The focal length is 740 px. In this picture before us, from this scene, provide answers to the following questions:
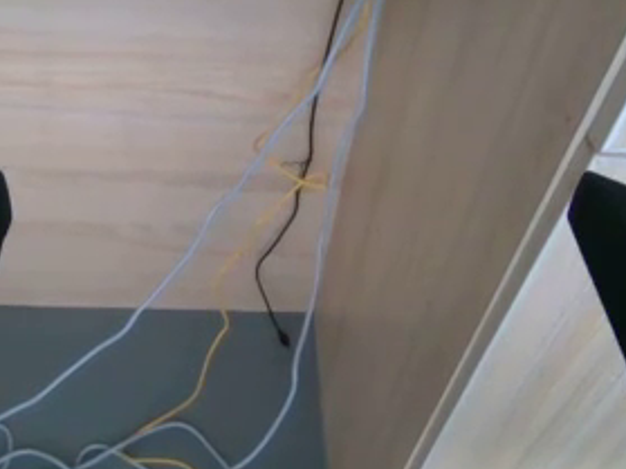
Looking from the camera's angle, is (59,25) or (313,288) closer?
(59,25)

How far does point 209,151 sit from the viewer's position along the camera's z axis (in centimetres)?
102.0

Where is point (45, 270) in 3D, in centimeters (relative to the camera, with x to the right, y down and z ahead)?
(-42.2, 5.9, 117.1)

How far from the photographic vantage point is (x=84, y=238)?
1125 mm

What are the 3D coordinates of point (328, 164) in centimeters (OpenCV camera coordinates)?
(2.1, -9.3, 104.3)

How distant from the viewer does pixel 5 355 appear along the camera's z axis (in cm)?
116.2

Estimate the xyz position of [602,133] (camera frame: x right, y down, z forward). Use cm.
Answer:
(15.2, -5.3, 41.8)

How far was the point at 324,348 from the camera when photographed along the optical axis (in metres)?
1.165

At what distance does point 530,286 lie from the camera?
1.660ft

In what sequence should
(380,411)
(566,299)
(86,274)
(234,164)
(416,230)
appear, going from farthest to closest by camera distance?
(86,274)
(234,164)
(380,411)
(416,230)
(566,299)

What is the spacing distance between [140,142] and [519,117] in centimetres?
60.9

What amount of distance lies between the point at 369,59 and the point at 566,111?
0.477 metres

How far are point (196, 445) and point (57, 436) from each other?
8.10 inches

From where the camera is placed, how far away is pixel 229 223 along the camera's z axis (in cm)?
111.6

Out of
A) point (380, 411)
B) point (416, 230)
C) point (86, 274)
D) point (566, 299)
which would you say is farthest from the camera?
point (86, 274)

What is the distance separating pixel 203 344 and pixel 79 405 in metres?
0.213

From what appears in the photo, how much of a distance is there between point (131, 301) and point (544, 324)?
83.4 cm

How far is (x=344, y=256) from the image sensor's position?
1.027 meters

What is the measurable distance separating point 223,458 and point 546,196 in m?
0.770

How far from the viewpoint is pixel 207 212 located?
1101 millimetres

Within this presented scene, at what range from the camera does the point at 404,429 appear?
2.461 feet
